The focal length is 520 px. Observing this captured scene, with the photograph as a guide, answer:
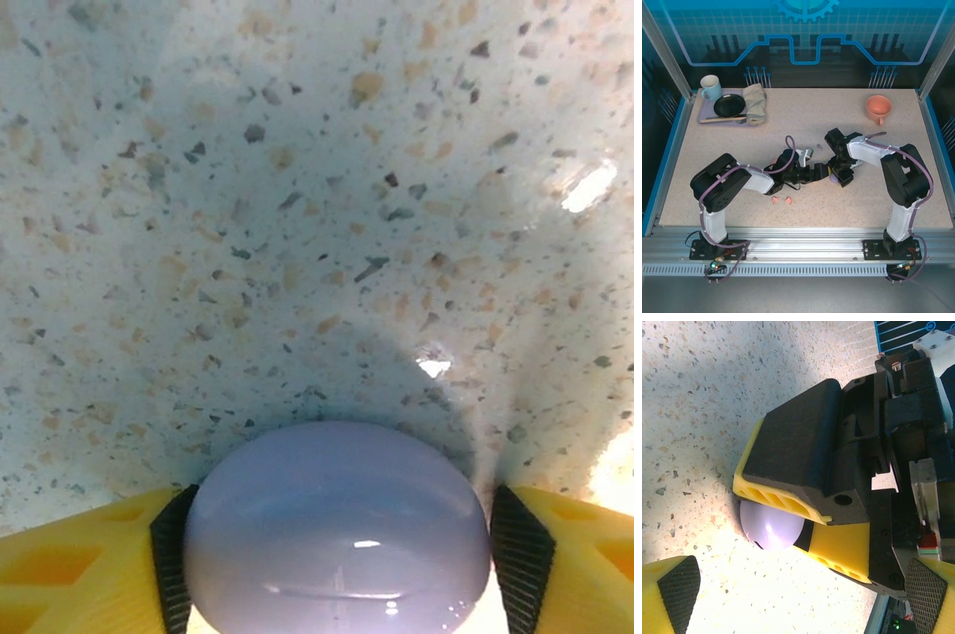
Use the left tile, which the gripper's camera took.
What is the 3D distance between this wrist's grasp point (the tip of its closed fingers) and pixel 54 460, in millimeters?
54

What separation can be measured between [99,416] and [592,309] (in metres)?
0.08

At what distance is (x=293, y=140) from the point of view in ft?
0.20

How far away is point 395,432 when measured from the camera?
82mm

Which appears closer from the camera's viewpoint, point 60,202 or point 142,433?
point 60,202

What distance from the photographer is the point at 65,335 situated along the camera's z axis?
3.15 inches

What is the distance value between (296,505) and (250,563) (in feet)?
0.04

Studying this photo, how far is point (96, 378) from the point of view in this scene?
0.08m

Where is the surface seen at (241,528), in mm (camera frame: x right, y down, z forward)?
(-11, 31, 74)

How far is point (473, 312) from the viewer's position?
0.07 meters

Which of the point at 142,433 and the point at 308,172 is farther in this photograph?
the point at 142,433

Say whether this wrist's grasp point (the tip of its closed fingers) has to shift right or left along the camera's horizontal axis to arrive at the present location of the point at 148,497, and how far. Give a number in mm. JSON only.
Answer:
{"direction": "left", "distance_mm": 33}

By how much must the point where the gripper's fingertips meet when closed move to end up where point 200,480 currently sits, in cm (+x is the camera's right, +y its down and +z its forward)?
(-2.6, -0.6, 0.2)

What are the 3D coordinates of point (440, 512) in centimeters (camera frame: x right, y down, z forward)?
(1.8, 2.9, 7.5)

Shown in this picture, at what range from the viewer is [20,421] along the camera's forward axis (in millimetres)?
90

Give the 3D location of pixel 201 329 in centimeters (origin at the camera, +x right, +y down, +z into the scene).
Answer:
(-1.7, 0.2, 7.7)

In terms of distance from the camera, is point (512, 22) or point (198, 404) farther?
point (198, 404)

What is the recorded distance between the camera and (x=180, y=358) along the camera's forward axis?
80mm

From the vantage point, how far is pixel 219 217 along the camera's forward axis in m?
0.07

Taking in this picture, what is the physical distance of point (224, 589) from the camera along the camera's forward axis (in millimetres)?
77

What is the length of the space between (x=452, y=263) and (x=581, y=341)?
0.02 metres

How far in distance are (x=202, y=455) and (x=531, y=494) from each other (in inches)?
2.19

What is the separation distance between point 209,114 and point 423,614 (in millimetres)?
77
